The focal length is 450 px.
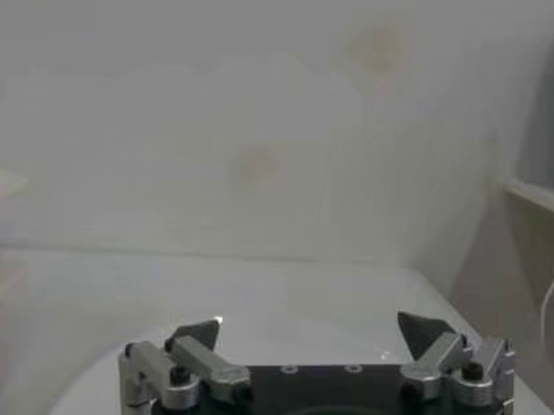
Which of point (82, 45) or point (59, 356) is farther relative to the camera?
point (82, 45)

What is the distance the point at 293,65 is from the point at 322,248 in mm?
269

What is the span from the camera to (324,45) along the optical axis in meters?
0.595

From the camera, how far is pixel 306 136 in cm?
62.7

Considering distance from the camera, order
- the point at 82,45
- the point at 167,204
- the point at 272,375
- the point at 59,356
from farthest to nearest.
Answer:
the point at 167,204 > the point at 82,45 > the point at 59,356 > the point at 272,375

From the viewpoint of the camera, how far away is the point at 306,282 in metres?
0.608

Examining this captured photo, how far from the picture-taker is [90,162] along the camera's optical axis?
597 millimetres

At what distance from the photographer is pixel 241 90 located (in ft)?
1.957

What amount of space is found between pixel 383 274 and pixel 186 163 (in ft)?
1.075

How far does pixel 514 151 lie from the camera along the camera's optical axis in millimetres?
681

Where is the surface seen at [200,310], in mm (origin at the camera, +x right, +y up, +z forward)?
(-89, -120, 515)

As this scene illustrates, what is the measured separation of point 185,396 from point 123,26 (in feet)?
1.732

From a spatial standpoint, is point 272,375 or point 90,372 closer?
point 272,375

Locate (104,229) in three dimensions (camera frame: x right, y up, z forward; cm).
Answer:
(-24.0, -3.1, 62.4)

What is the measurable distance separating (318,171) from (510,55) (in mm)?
324

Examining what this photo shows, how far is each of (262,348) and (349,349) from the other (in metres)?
0.092

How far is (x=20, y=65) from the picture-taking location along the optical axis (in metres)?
0.558

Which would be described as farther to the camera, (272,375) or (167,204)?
(167,204)

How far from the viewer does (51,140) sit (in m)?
0.584

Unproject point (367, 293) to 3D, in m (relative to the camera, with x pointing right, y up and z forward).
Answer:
(0.123, -0.116, 0.596)

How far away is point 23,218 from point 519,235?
2.483 feet

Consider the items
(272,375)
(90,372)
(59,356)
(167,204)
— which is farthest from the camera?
(167,204)

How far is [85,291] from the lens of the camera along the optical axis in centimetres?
52.7
